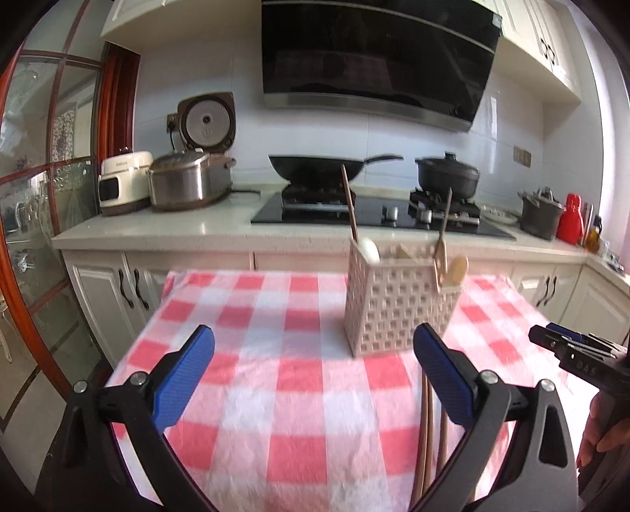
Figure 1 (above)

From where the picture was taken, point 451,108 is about 76.2cm away.
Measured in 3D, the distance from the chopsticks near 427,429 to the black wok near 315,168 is 63.3cm.
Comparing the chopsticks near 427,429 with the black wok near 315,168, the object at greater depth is the black wok.
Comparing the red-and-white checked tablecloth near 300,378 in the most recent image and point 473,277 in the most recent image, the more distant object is point 473,277 in the most recent image.
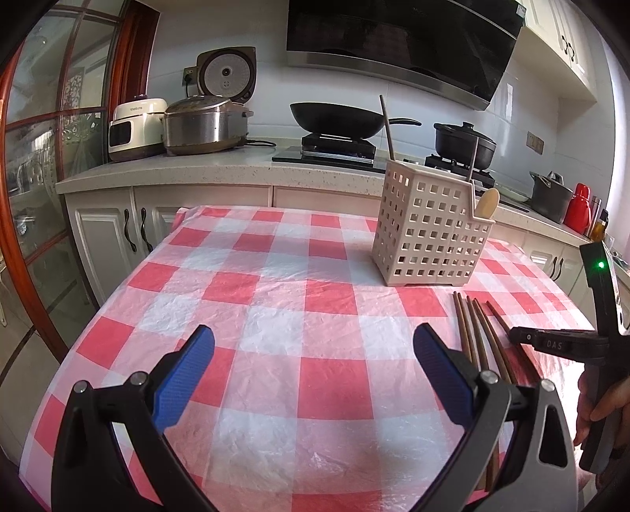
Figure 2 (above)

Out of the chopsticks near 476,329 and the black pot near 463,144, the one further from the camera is the black pot.
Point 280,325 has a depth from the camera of 22.7cm.
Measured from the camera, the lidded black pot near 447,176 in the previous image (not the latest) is 65.8cm away.
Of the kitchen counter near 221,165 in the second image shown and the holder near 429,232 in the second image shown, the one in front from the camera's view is the holder.
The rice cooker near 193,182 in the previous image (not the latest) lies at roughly 65.8cm from the camera.
